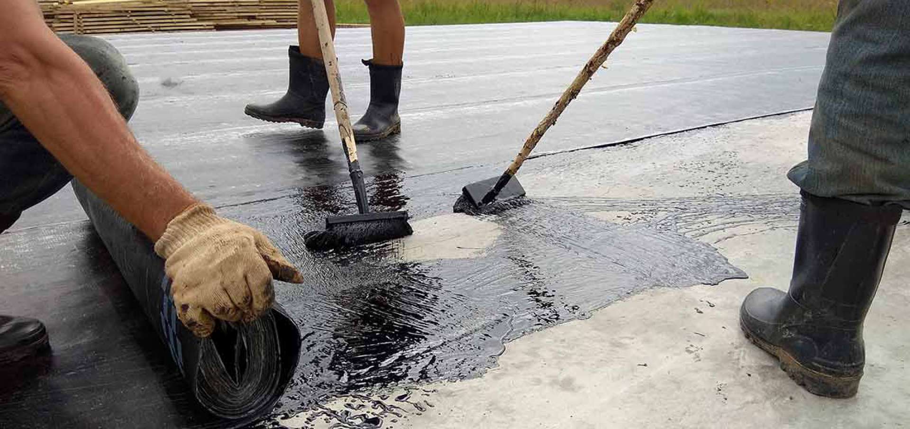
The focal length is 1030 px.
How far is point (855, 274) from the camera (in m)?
1.65
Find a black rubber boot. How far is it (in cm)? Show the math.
Location: (825, 294)
Edge pixels: (796, 382), (854, 203)
Size in pixels = √((854 - 796)² + (382 - 203)²) = 188 px
Physical size ≈ 30.4 cm
Distance from the camera = focal length · physical size / size in pixels = 1030 · 30.4 / 188 = 166.6 cm
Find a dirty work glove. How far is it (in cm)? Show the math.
Location: (220, 269)
Edge pixels: (162, 235), (273, 299)
Size in pixels = √((273 - 162)² + (299 - 235)²) = 128 px
Physical size ≈ 18.0 cm
Distance from the camera = focal length · physical size / size in pixels = 1030 · 18.0 / 128 = 144.8 cm
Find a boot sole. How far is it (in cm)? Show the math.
Location: (807, 373)
Edge pixels: (740, 327), (853, 396)
Size in pixels = √((853 - 740)² + (396 - 327)²) = 132 px
Physical size ≈ 21.2 cm
Distance from the camera = focal length · physical size / size in pixels = 1030 · 21.2 / 132 = 165.4 cm
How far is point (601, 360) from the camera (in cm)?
171.1
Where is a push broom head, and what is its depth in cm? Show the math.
Location: (359, 231)
Edge pixels: (304, 241), (407, 221)
Size in pixels = √((407 - 304)² + (241 - 221)²) = 105 px
Physical size ≈ 22.5 cm
Distance from the camera = focal length · physical size / size in pixels = 1030 · 22.5 / 105 = 220.7 cm
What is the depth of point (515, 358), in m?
1.72
